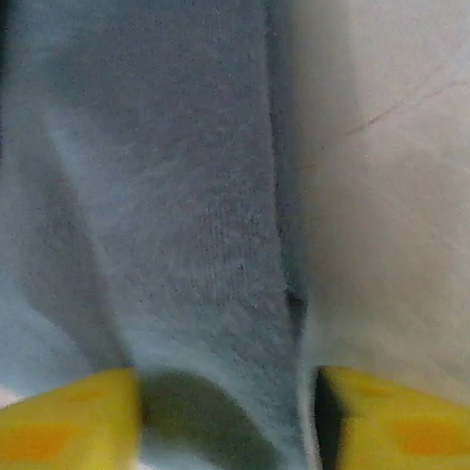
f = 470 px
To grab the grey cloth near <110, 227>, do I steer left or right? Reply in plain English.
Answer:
Relative to my fingers, the grey cloth near <110, 227> is on my left.
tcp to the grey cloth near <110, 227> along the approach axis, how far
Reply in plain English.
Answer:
The along-axis distance from the fingertips to the grey cloth near <110, 227> works out to 1.8 cm.
